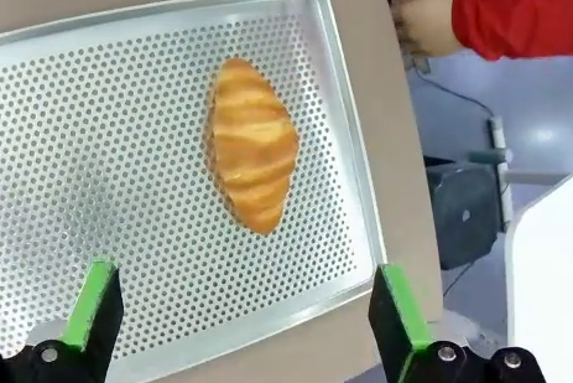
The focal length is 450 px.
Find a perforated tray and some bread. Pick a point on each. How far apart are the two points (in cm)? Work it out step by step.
Perforated tray: pixel (48, 143), depth ≈ 33.1 cm
Bread: pixel (254, 134), depth ≈ 34.1 cm
Gap across the image ≈ 16.2 cm
Depth gap = 34.1 - 33.1 = 1.0 cm
Total distance = √(gap across the image² + depth gap²) = √(16.2² + 1.0²) = 16.2 cm
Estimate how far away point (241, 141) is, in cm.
34.2
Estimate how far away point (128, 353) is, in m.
0.346
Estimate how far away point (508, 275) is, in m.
0.543
